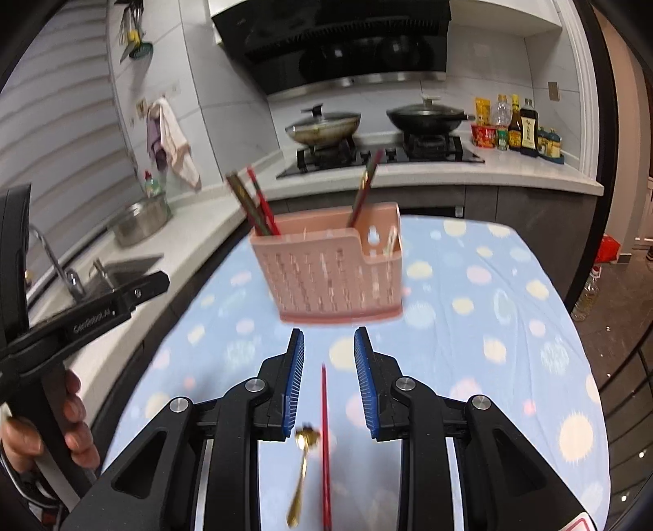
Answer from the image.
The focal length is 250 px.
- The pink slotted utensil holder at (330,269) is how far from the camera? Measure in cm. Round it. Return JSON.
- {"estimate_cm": 30}
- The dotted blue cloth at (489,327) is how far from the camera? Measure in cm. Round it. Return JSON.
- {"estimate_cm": 29}
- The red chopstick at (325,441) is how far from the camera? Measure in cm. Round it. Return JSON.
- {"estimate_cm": 22}
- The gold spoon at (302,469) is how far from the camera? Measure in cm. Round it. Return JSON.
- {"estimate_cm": 20}
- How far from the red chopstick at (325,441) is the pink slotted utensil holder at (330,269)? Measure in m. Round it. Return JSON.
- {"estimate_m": 0.20}
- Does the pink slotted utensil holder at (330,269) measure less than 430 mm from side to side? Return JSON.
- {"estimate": true}
